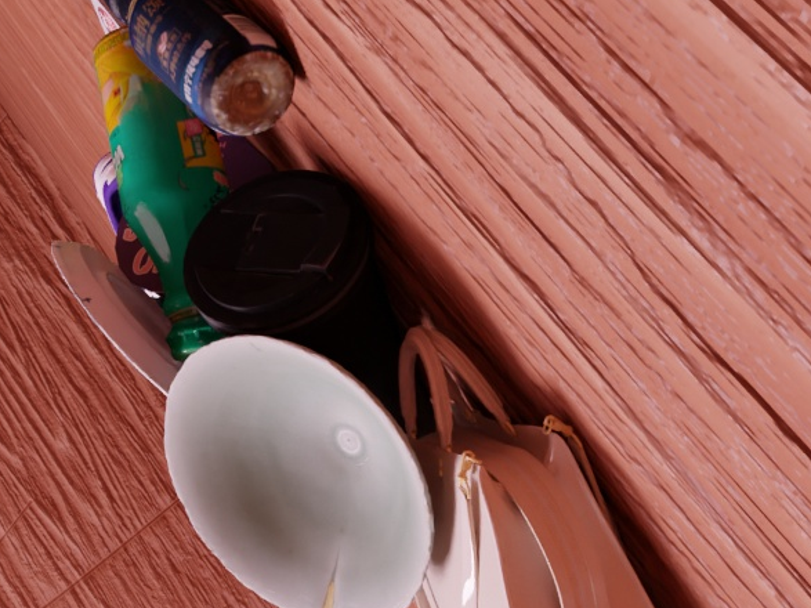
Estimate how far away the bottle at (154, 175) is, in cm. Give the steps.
Opposite edges: (124, 29), (184, 360)
Real size parallel to the image plane ~ 20.8 cm
Size in the image = sqrt((184 - 124)**2 + (360 - 29)**2) = 336 px
Focal length ~ 1270 px
Depth = focal length * real size / size in the image = 1270 * 20.8 / 336 = 78.6 cm
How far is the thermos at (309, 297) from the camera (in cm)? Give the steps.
Opposite edges: (231, 191), (401, 421)
Real size parallel to the image plane ~ 17.0 cm
Size in the image = sqrt((401 - 231)**2 + (421 - 191)**2) = 286 px
Depth = focal length * real size / size in the image = 1270 * 17.0 / 286 = 75.5 cm
